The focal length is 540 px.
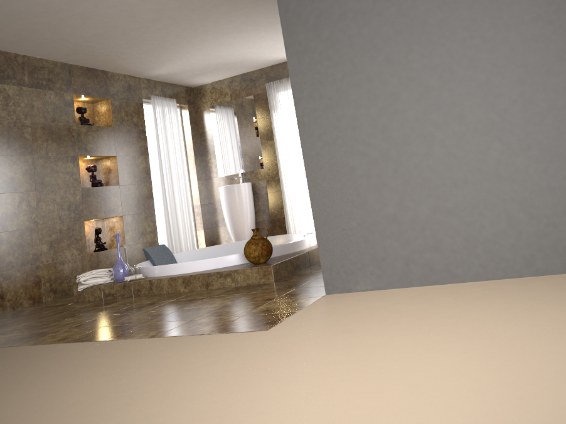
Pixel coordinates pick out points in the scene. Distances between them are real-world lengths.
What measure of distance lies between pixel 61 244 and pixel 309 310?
12.3ft

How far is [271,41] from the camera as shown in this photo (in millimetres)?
6398

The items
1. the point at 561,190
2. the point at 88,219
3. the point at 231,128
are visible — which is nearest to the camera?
the point at 561,190

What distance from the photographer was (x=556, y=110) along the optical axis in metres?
2.67

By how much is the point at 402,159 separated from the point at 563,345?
4.81 feet

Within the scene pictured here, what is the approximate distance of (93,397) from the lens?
84.5 inches

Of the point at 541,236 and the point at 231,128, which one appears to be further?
the point at 231,128

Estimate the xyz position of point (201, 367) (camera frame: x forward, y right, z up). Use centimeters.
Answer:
(228, -31, -58)

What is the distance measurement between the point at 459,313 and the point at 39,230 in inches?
178

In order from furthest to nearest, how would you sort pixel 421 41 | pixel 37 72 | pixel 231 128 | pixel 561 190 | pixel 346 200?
pixel 231 128 → pixel 37 72 → pixel 346 200 → pixel 421 41 → pixel 561 190

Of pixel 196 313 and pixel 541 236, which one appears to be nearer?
pixel 541 236

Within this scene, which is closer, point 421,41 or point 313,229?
point 421,41

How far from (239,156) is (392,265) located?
5.07 meters

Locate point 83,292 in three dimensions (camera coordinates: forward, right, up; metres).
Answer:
(5.04, -1.73, -0.68)

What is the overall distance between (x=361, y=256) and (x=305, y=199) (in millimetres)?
4298

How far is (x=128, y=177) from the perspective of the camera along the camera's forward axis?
6.79m

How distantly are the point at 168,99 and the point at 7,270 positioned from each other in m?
3.22

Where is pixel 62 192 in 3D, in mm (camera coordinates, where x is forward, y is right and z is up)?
(5883, -2331, 219)

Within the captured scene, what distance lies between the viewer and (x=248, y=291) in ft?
13.1

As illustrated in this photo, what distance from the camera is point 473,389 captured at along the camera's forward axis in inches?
62.0

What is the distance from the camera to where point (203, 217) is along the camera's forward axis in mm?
8099

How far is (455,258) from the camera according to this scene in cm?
298

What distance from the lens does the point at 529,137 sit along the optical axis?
274 cm
